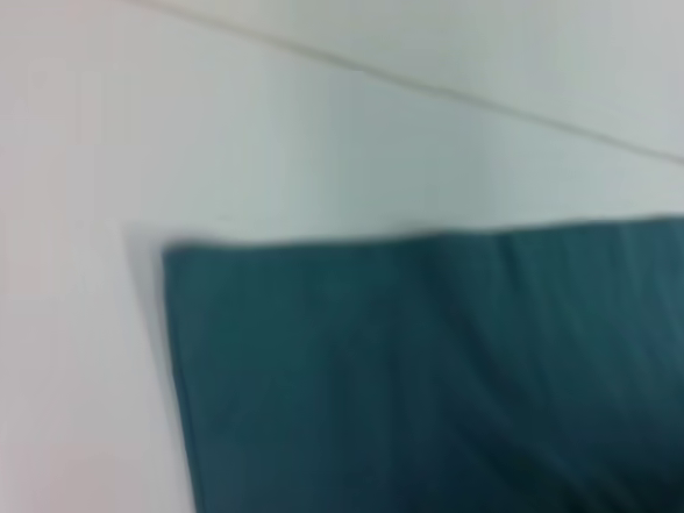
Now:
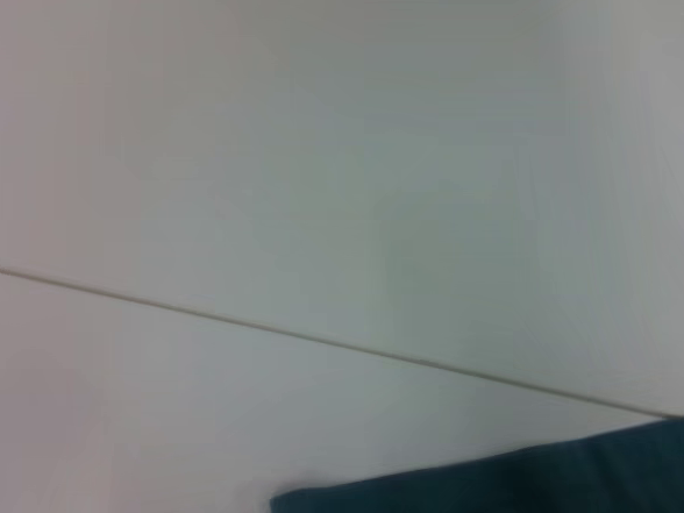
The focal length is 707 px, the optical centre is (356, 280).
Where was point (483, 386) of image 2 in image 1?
[390, 85]
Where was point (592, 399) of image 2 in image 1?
[493, 104]
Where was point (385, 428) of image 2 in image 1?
[292, 119]
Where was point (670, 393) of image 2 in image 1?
[565, 103]
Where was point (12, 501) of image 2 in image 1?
out of view
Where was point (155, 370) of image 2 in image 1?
[43, 41]
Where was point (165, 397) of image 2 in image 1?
[58, 70]
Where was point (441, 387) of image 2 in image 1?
[349, 84]
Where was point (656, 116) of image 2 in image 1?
out of view
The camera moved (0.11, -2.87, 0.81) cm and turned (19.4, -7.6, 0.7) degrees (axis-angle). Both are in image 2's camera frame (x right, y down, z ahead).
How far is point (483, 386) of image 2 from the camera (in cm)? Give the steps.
Match in image 1: (390, 85)
Lens distortion: small
Corrected for the turn = (390, 85) rotated by (-19.4, 7.6, -0.7) degrees = (482, 328)
Parallax in y = 328 - 386 = -58 px
Pixels from centre = 328 - 280 = 48 px
Depth = (focal length * move down - pixels from centre * move ahead) / parallax = (707 * (-2.87) - 48 * 0.81) / (-58) = (-2029.09 - 38.88) / (-58) = -2067.97 / (-58) = 35.7 cm
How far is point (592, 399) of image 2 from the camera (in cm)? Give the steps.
Match in image 1: (493, 104)
Lens distortion: small
Corrected for the turn = (493, 104) rotated by (-19.4, 7.6, -0.7) degrees = (589, 343)
Parallax in y = 343 - 399 = -56 px
Pixels from centre = 343 - 280 = 63 px
Depth = (focal length * move down - pixels from centre * move ahead) / parallax = (707 * (-2.87) - 63 * 0.81) / (-56) = (-2029.09 - 51.03) / (-56) = -2080.12 / (-56) = 37.1 cm
